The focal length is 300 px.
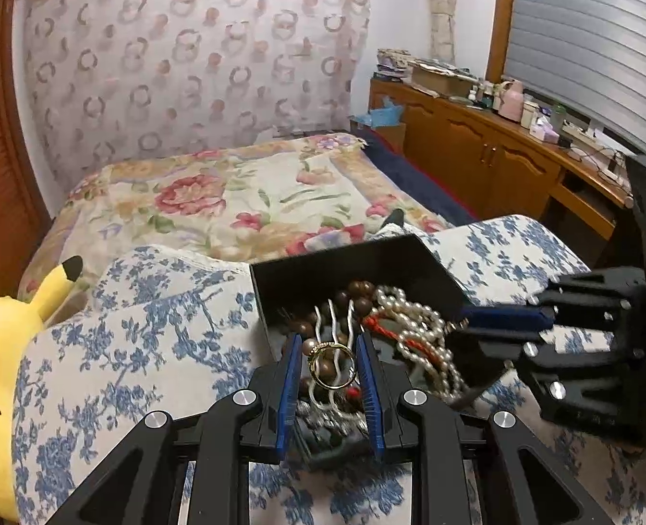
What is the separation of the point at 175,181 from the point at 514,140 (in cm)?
147.7

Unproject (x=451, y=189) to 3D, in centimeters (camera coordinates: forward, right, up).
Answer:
(154.8, 73.2, 42.4)

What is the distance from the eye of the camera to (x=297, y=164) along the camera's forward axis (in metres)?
1.105

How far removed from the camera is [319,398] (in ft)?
0.483

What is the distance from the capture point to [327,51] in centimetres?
161.4

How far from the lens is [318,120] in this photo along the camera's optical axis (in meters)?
1.946

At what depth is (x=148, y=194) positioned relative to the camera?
3.024 ft

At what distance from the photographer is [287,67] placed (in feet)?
5.343

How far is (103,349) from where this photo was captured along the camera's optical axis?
19.0 centimetres

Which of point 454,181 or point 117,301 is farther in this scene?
point 454,181

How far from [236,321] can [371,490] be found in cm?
15.8

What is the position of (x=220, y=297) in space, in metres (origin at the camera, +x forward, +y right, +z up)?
(0.239, -0.087, -0.029)

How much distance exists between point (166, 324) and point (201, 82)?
6.009 feet

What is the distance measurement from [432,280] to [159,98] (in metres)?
1.922

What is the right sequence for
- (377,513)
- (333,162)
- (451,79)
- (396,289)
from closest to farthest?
(377,513) → (396,289) → (333,162) → (451,79)

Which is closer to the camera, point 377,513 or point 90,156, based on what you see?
point 377,513

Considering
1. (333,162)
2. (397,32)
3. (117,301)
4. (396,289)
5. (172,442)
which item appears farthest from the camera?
(397,32)

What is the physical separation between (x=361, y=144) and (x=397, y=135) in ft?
2.023

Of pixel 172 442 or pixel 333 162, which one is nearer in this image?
pixel 172 442

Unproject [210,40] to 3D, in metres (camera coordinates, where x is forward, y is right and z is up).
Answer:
(1.315, -0.689, 1.343)

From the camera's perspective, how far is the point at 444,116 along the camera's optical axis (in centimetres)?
142.8

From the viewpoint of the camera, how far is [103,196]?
0.848m

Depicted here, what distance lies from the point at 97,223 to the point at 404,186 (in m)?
1.065
